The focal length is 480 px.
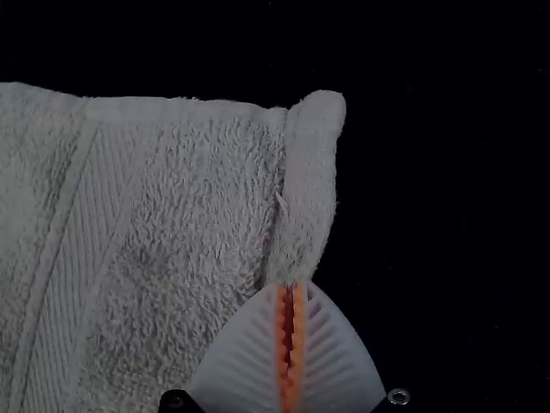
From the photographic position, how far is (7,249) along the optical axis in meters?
0.13

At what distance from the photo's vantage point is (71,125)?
0.453 feet

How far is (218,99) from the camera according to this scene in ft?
0.44

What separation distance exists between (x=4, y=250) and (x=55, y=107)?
0.167 ft

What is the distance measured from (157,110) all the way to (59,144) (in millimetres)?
35

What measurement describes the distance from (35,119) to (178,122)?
54 millimetres

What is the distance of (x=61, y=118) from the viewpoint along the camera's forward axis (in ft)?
0.46

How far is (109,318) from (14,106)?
0.08 metres

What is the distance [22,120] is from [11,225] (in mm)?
37

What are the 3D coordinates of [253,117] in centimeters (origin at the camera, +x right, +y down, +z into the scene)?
(-0.8, -2.8, 13.3)

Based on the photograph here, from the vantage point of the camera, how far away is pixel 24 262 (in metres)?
0.13

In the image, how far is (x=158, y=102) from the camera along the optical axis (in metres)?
0.14

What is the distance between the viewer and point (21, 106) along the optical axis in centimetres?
14.0

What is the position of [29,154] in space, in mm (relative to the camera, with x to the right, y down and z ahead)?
(-83, -20, 135)

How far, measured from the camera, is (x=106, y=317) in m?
0.12

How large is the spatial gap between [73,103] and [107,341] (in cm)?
7.8

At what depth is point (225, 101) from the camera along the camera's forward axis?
0.439 ft

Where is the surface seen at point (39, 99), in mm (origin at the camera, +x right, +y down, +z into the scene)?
(-85, -41, 142)
